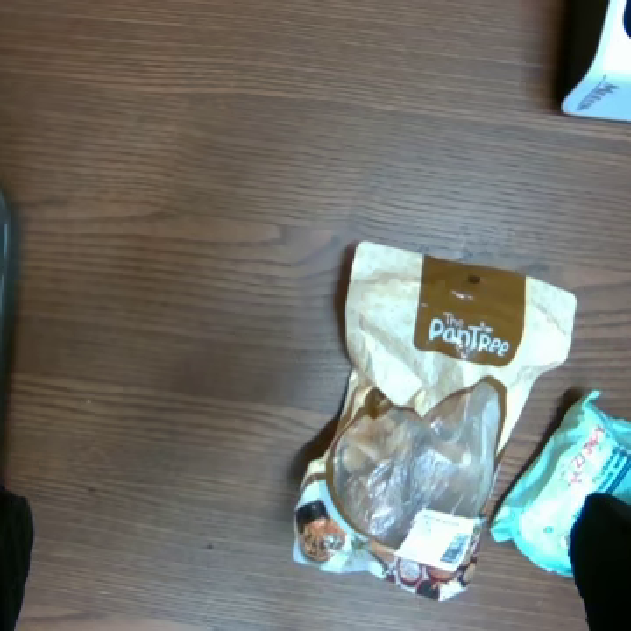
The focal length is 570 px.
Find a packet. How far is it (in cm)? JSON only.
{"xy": [456, 326], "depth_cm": 34.9}
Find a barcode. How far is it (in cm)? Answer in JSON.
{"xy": [456, 549], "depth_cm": 37.2}
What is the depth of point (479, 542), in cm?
39.9
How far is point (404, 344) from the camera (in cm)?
35.6
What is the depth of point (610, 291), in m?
0.396
